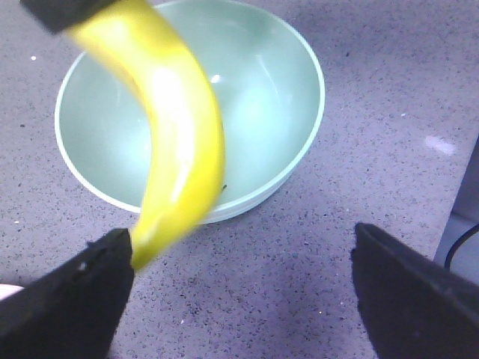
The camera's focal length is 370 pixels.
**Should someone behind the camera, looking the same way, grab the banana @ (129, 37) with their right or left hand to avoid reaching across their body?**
left

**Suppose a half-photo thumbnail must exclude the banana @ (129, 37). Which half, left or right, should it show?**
right

